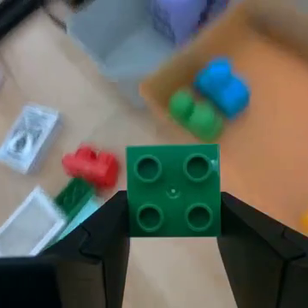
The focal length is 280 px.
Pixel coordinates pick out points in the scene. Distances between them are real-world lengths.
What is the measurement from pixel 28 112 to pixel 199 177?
0.36 m

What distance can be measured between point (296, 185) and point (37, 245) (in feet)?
0.94

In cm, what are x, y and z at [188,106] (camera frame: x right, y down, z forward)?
(3.8, -5.2, 30.3)

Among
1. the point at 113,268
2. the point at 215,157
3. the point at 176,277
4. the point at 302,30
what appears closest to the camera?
the point at 113,268

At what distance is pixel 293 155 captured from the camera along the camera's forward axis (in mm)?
288

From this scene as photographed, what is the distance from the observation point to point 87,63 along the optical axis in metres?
0.42

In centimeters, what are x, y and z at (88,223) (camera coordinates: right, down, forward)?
(-1.8, 1.9, 7.6)

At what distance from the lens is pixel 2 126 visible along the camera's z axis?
42.2 cm

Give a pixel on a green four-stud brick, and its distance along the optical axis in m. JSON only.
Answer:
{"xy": [173, 190], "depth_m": 0.092}

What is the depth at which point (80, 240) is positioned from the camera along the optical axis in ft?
0.21

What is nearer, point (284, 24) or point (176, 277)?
point (176, 277)

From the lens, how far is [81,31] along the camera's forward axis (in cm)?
36.1

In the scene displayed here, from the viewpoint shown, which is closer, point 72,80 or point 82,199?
point 82,199

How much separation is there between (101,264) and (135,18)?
1.334ft

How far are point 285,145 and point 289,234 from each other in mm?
250

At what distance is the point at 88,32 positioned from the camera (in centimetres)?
36.7

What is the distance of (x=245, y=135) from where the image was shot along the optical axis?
31.0 cm

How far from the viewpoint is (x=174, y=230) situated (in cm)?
9.1
